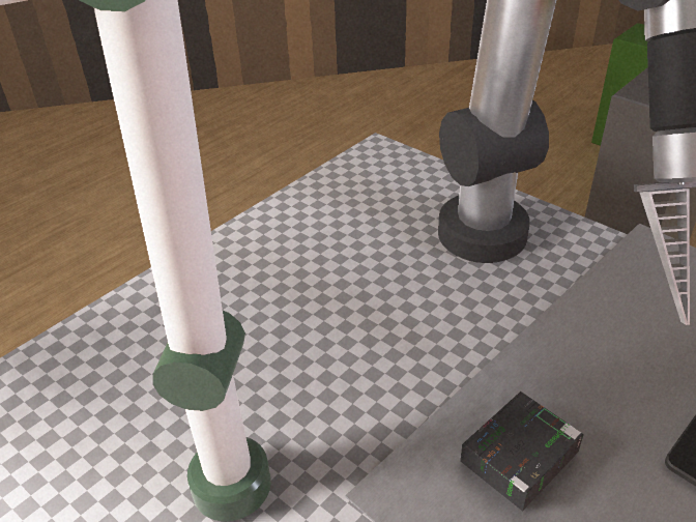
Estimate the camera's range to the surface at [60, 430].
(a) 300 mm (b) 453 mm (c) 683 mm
(c) 683 mm

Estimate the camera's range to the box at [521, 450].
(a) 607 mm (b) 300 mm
(a) 607 mm

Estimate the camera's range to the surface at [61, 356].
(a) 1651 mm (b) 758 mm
(b) 758 mm

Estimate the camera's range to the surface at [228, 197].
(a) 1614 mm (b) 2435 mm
(b) 2435 mm

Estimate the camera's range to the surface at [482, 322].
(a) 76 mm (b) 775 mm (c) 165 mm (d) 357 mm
(b) 775 mm

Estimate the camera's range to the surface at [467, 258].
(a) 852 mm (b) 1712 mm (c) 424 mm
(a) 852 mm

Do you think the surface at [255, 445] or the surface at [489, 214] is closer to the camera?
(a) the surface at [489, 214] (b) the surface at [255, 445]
(b) the surface at [255, 445]

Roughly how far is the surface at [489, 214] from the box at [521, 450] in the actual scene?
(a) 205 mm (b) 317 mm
(b) 317 mm

